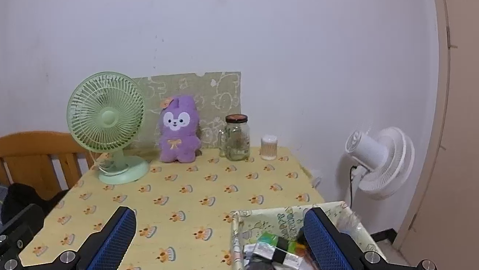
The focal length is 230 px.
Q1. Would shoving the green desk fan seen at [106, 107] rightward bring it closer to the middle of the picture?
A1. yes

Q2. Suppose a fan blew on the green desk fan seen at [106, 107] from the side that faces the centre of the picture. Which way would it get pushed, right or left?
A2. left

